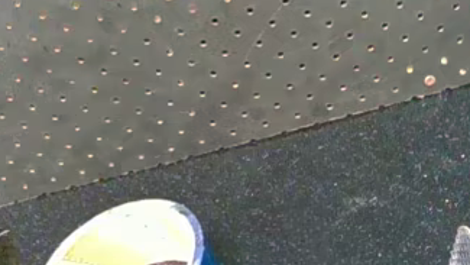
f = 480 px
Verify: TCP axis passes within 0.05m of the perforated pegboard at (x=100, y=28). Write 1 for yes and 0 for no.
0
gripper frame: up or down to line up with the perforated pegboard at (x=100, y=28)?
down
